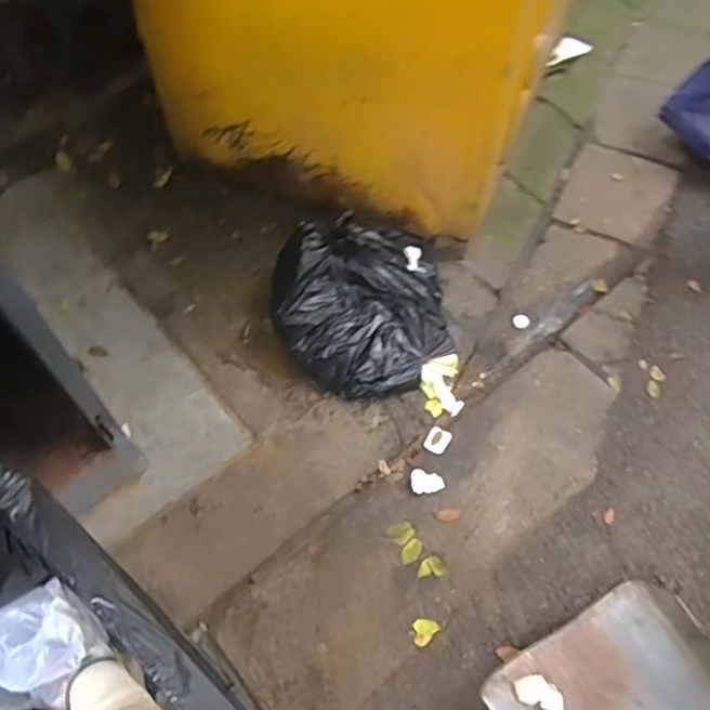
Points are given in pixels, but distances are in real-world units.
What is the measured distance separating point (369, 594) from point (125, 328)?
79.6 centimetres

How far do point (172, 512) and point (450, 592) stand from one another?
0.545 m

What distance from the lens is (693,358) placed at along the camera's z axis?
145.5cm

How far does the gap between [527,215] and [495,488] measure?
719 mm

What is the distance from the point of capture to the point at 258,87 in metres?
1.399

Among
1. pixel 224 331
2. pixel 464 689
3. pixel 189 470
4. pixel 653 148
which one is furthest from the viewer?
pixel 653 148

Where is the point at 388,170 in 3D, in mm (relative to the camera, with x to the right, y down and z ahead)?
(73, -407, 1456)

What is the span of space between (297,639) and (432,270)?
2.671 ft

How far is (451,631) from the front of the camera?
1188 mm

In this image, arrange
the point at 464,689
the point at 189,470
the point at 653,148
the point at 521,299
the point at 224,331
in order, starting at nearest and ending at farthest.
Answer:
the point at 464,689 < the point at 189,470 < the point at 224,331 < the point at 521,299 < the point at 653,148

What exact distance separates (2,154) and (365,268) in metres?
1.125

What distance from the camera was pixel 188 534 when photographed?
124.4cm

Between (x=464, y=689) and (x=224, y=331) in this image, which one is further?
(x=224, y=331)

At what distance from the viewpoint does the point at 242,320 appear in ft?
5.120

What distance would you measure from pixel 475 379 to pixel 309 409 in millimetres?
391

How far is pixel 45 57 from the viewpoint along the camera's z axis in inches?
70.43

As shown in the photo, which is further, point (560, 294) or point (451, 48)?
point (560, 294)

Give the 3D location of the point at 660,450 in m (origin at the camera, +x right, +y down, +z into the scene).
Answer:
(0.626, 0.196, 1.352)

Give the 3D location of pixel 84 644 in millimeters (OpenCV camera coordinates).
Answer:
(-286, 307, 700)

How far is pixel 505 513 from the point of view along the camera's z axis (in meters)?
1.301

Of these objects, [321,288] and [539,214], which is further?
[539,214]

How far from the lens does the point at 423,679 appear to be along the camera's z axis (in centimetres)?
114.4

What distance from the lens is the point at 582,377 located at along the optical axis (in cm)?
144.4
